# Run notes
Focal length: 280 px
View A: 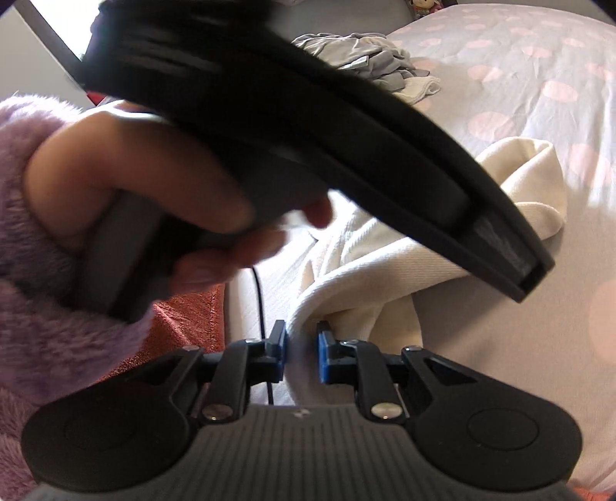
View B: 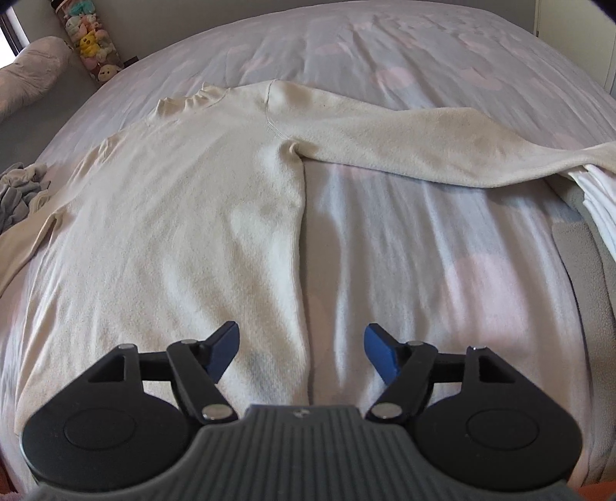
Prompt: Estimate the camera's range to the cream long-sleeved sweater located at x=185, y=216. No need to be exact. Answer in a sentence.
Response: The cream long-sleeved sweater located at x=185, y=216 lies at roughly 26 centimetres from the camera.

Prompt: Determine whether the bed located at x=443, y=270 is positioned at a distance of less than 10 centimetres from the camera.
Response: No

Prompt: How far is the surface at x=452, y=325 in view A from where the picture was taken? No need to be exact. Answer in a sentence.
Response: Seen from the camera, the surface at x=452, y=325 in view A lies at a depth of 20 centimetres.

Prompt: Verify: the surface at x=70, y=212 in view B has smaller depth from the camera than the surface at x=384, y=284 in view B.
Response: No

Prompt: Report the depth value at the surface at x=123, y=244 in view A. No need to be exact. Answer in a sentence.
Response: The distance from the camera to the surface at x=123, y=244 in view A comes out to 9 centimetres.

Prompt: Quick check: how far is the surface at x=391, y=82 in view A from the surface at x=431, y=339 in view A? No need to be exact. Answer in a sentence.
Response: The straight-line distance between the surface at x=391, y=82 in view A and the surface at x=431, y=339 in view A is 43 centimetres.

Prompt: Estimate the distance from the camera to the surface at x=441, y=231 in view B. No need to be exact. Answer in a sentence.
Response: The surface at x=441, y=231 in view B is at a depth of 20 centimetres.

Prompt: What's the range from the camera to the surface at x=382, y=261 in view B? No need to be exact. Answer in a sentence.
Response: From where the picture was taken, the surface at x=382, y=261 in view B is about 20 centimetres away.

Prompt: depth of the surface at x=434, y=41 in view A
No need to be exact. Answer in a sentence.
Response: The image puts the surface at x=434, y=41 in view A at a depth of 53 centimetres.

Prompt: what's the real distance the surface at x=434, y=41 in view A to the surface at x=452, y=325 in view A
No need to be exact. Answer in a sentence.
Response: A string stretched from the surface at x=434, y=41 in view A to the surface at x=452, y=325 in view A would measure 73 centimetres.

